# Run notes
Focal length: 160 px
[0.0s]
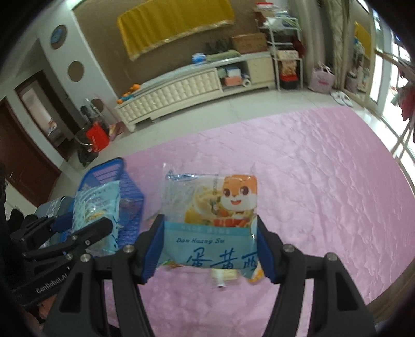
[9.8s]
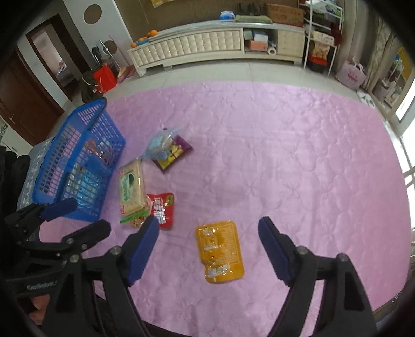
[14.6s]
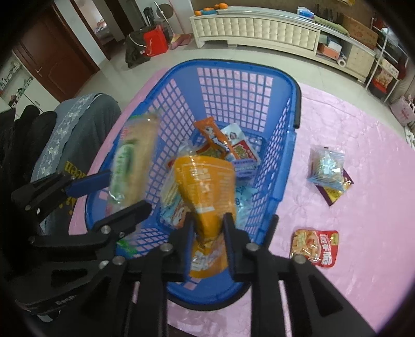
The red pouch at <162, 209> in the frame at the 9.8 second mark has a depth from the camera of twenty-six centimetres.
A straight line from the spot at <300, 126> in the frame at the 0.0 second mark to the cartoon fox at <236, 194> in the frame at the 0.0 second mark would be forty-three centimetres long.
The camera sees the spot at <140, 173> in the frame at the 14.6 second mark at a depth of thirteen centimetres.
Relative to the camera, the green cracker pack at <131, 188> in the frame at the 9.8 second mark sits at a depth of twenty-seven centimetres.
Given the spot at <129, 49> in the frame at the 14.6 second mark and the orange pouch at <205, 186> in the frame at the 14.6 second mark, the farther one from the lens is the spot at <129, 49> in the frame at the 14.6 second mark.
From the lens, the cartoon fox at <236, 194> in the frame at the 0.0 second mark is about ten centimetres away.
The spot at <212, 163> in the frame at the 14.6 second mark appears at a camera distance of twelve centimetres.
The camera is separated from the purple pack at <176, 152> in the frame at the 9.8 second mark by twenty-nine centimetres.
